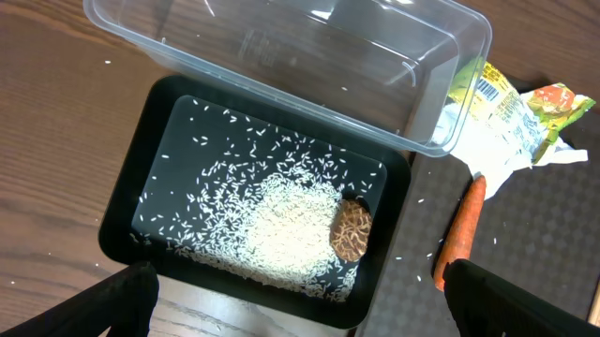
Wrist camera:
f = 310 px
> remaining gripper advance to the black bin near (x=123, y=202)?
0.187 meters
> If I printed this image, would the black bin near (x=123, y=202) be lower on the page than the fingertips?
no
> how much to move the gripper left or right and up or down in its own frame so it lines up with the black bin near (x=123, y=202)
0.180 meters to the left and 0.092 meters down
